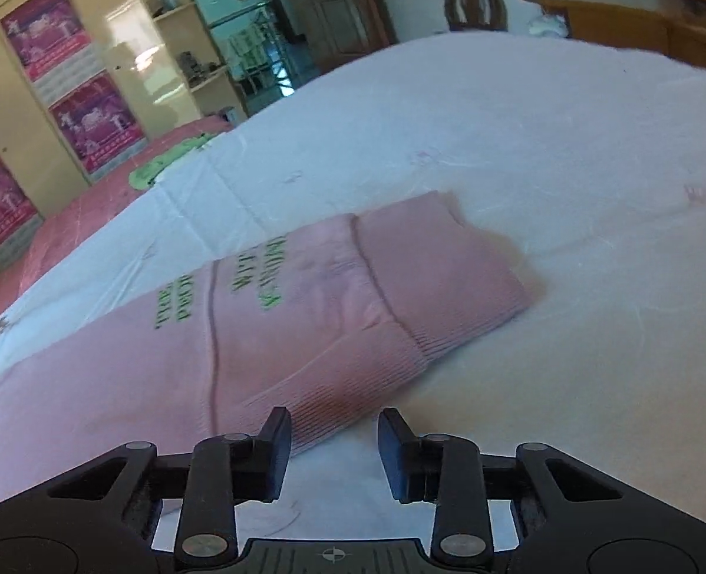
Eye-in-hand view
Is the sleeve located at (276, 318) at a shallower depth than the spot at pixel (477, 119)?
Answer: yes
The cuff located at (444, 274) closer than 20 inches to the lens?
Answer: yes
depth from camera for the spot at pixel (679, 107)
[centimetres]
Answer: The depth is 24.6 centimetres.
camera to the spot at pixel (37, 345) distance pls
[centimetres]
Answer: Close to 29.5 centimetres.
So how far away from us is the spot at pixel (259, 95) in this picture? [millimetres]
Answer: The camera is 3342 millimetres from the spot at pixel (259, 95).
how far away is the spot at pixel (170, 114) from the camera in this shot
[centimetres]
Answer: It's 212.7 centimetres away.
